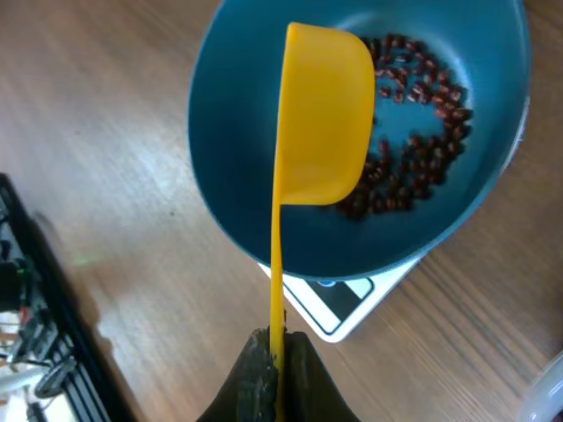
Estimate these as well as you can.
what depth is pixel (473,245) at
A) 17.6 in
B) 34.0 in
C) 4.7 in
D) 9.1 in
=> D) 9.1 in
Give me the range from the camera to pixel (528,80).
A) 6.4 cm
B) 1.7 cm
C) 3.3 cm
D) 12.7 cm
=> D) 12.7 cm
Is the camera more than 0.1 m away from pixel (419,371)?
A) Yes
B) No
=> A) Yes
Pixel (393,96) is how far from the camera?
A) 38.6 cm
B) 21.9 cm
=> B) 21.9 cm
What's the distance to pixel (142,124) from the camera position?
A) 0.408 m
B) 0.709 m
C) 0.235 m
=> A) 0.408 m
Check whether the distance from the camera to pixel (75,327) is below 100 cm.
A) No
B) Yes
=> B) Yes
